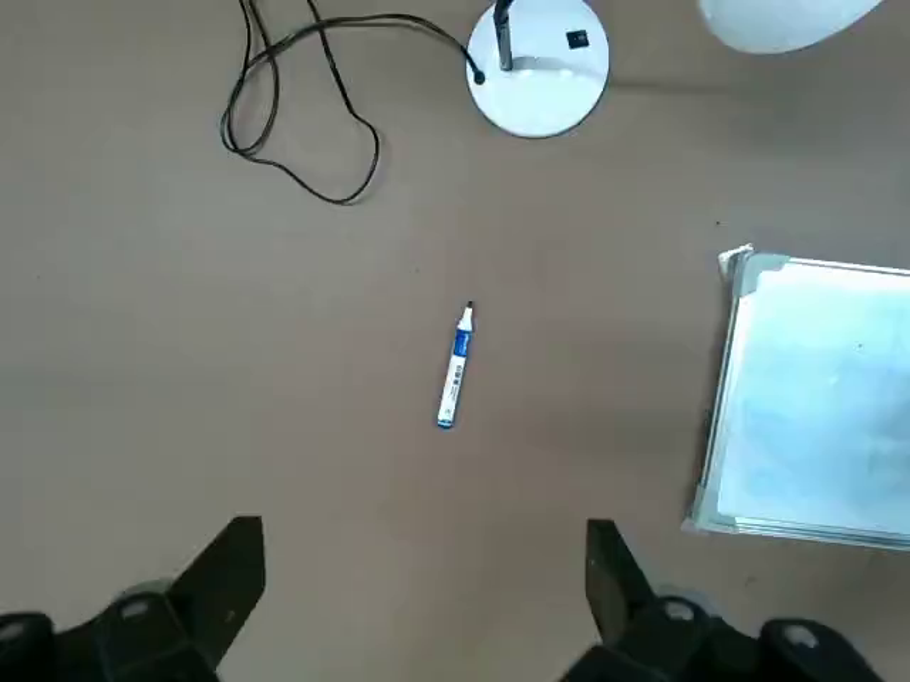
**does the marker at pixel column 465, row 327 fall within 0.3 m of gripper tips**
No

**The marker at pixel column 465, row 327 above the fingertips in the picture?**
Yes

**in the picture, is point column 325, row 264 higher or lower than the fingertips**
Higher

